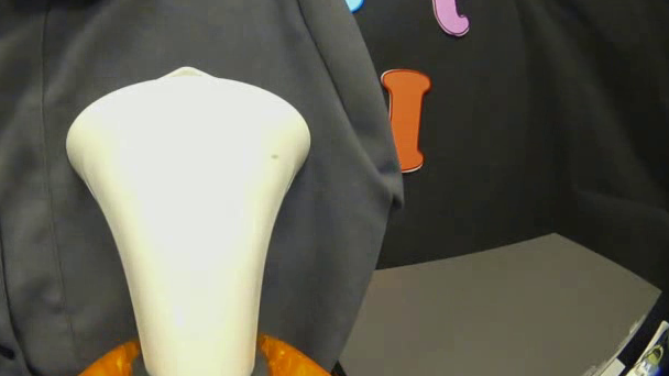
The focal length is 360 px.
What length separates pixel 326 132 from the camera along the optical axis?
0.185m

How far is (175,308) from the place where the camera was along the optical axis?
3.68 inches

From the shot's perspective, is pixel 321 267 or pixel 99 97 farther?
pixel 321 267

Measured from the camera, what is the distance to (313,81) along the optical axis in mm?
182

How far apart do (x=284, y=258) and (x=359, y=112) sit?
9.8cm

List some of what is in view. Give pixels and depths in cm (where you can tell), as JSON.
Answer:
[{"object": "black cloth wall", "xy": [587, 108]}, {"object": "grey tabletop", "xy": [498, 339]}, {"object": "garment steamer", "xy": [190, 218], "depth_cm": 10.1}]

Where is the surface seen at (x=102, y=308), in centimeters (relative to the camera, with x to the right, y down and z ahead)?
(-11.8, 7.8, 15.0)

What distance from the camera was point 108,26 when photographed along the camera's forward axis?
0.130 meters

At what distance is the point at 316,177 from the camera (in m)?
0.185

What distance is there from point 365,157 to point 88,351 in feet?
0.670

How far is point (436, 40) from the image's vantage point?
99.0cm

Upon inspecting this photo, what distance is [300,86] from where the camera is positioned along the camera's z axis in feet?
0.592

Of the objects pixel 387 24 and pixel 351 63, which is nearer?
pixel 351 63

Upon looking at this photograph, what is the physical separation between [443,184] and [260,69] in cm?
105.0

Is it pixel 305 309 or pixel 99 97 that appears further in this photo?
pixel 305 309

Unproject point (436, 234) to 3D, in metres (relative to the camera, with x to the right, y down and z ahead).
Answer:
(0.364, 0.178, 1.186)

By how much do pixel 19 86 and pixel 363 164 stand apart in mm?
187

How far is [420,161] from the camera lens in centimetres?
107.9
